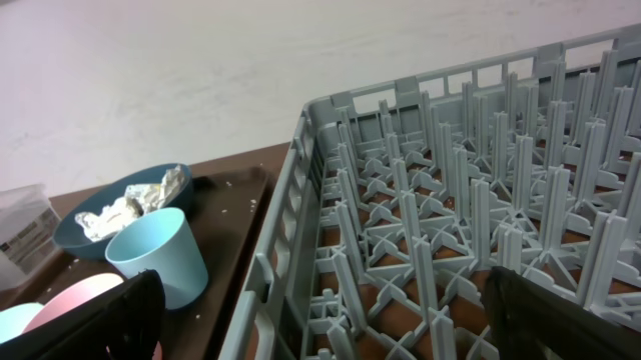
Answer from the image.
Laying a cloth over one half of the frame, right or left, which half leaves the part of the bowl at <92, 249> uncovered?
right
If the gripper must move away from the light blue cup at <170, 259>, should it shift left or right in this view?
right
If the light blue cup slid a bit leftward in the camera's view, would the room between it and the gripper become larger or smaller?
larger
